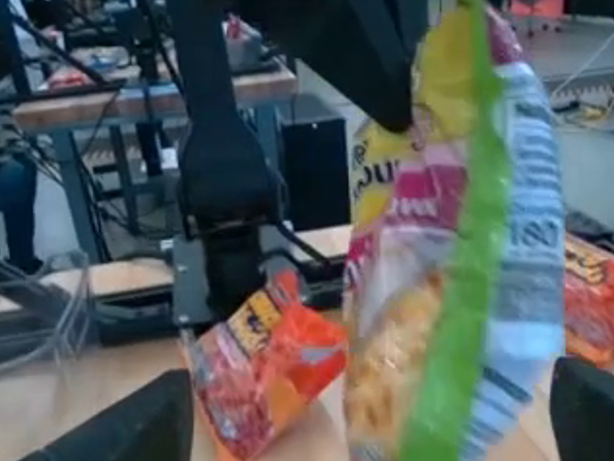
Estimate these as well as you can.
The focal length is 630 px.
Does the red Maruchan packet seen at [270, 355] measure less than 5 cm from side to side?
Answer:
No.
